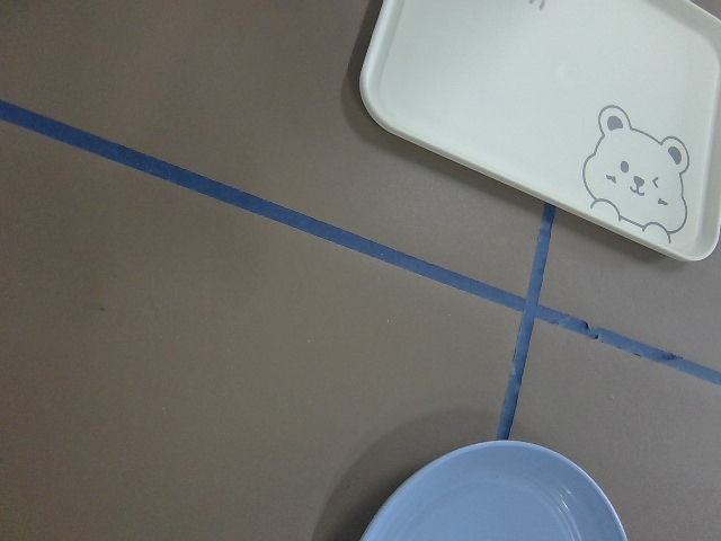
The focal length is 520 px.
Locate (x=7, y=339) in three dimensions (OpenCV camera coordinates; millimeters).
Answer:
(-177, 33, 262)

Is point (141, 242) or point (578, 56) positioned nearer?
point (141, 242)

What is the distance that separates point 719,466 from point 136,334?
42.5cm

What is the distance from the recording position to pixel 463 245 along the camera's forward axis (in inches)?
13.78

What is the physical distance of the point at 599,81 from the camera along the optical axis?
1.331 feet

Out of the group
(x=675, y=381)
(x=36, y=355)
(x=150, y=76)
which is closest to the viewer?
(x=36, y=355)

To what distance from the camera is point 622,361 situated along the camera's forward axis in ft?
1.25

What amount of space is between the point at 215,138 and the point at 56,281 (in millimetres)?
116

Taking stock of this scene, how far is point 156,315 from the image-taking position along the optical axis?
11.21 inches

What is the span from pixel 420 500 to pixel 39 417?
8.27 inches

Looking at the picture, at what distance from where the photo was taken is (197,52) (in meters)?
0.31

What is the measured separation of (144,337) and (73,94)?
13.9 centimetres

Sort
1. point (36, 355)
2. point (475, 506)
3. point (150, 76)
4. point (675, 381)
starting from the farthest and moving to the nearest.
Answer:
point (675, 381), point (475, 506), point (150, 76), point (36, 355)

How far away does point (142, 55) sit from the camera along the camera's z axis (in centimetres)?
30.0

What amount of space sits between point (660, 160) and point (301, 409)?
34.0 cm

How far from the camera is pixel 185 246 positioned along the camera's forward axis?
29.4 centimetres

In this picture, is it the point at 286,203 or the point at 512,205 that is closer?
the point at 286,203

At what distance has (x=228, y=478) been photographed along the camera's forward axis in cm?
28.6

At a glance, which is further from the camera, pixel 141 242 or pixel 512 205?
pixel 512 205

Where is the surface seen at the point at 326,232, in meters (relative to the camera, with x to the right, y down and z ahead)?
(-0.021, -0.025, 0.321)

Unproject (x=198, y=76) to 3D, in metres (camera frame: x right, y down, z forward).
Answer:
(-0.095, -0.116, 0.309)

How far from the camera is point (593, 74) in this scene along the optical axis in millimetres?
404

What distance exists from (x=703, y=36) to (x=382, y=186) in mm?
339
